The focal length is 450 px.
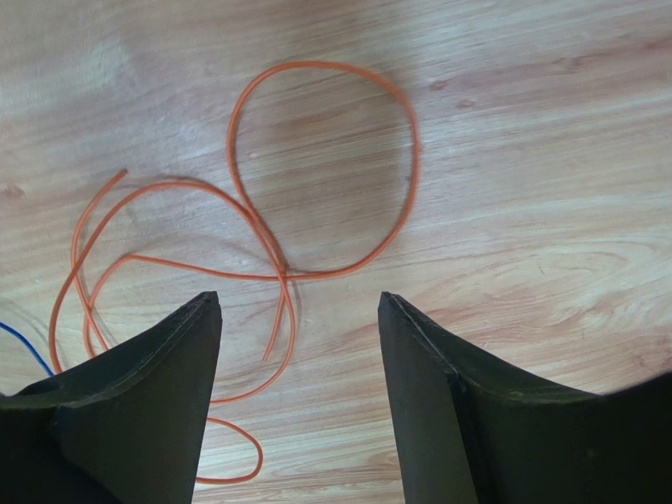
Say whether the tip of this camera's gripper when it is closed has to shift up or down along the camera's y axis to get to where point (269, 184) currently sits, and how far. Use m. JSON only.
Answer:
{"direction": "up", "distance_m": 0.042}

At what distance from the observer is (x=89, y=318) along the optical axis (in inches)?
7.69

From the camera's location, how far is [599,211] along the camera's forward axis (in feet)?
0.576

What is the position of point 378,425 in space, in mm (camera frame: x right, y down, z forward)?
(21, 88, 230)

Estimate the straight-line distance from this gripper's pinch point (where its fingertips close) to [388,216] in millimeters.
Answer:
51

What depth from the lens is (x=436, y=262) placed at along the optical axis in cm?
18.5

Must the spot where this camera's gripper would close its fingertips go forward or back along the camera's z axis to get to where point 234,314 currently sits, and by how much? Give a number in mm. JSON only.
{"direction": "forward", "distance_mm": 47}

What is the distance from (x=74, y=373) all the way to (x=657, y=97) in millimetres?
187

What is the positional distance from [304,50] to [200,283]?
101mm

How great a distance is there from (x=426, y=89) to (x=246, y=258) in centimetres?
9.3

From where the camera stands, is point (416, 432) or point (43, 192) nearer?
point (416, 432)

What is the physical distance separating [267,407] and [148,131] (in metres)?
0.142

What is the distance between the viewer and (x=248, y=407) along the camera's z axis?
0.734 ft

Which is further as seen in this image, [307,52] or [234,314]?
[234,314]

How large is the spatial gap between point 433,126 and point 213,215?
8.7cm

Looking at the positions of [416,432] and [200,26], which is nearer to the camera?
[416,432]

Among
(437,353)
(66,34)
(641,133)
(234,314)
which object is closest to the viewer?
(437,353)

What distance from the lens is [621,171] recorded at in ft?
0.552

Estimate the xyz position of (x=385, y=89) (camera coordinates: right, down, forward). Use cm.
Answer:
(1.6, -5.4, 15.2)

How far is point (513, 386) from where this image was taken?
7.4 centimetres

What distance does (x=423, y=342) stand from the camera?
0.324 ft

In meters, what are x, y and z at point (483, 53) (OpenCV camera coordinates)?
(0.047, -0.064, 0.148)

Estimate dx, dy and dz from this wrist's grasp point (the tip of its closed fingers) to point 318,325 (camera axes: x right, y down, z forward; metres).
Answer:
(0.005, 0.016, 0.051)

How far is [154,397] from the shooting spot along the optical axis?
0.268 feet

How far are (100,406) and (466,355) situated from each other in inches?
2.63

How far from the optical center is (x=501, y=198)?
0.565 ft

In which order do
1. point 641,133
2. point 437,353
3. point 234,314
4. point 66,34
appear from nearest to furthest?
point 437,353, point 66,34, point 641,133, point 234,314
